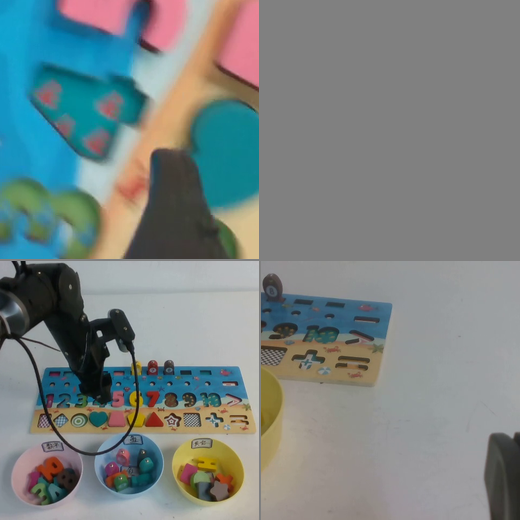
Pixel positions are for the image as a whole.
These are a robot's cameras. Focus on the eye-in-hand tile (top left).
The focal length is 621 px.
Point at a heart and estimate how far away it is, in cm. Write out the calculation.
Location: (236, 150)
Edge pixels: (216, 100), (251, 196)
Size in pixels = sqrt((251 - 216)^2 + (196 - 100)^2) = 102 px
True size ≈ 3.2 cm
Distance = focal length * true size / size in pixels = 621 * 3.2 / 102 = 19.5 cm
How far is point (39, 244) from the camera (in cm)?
20.3
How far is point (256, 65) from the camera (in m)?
0.186
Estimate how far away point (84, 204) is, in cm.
20.1
